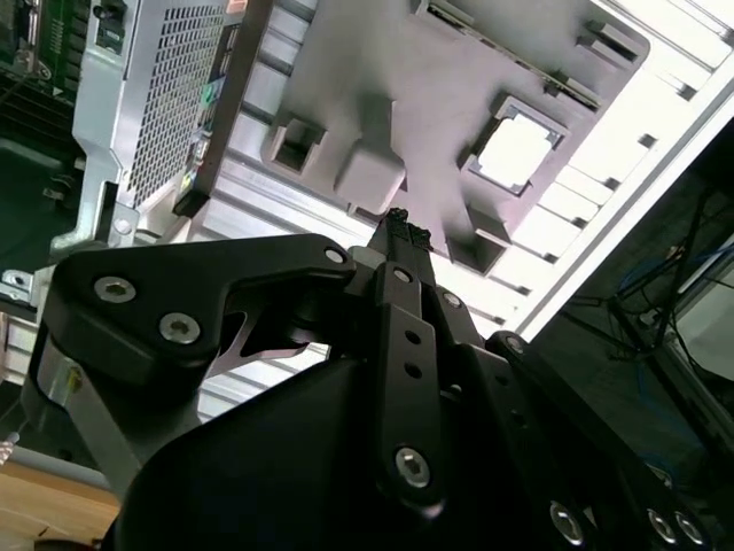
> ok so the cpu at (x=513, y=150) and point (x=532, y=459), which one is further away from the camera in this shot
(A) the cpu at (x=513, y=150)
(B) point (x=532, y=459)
(A) the cpu at (x=513, y=150)
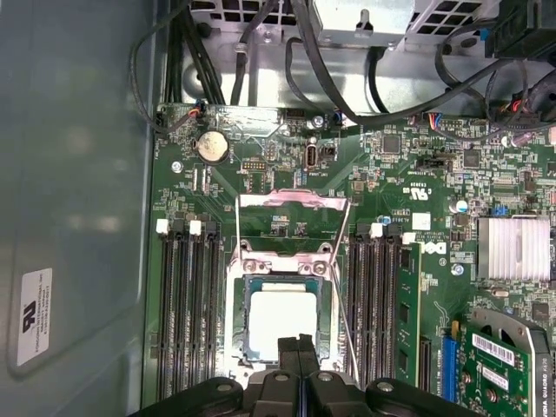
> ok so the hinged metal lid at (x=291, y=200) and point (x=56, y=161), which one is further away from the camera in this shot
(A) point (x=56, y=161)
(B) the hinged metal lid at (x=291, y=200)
(B) the hinged metal lid at (x=291, y=200)
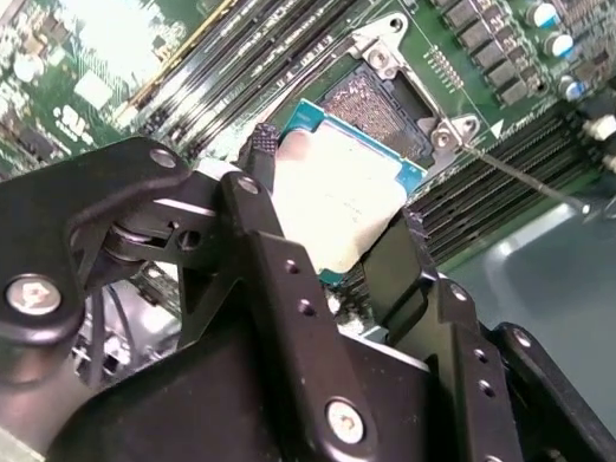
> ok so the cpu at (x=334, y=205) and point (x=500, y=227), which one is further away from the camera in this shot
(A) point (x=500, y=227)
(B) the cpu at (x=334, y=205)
(A) point (x=500, y=227)
